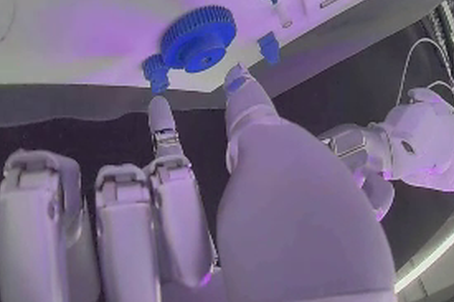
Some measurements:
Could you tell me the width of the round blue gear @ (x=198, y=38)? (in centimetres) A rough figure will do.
Approximately 6cm.
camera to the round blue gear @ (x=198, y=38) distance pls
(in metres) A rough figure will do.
Approximately 0.15m.
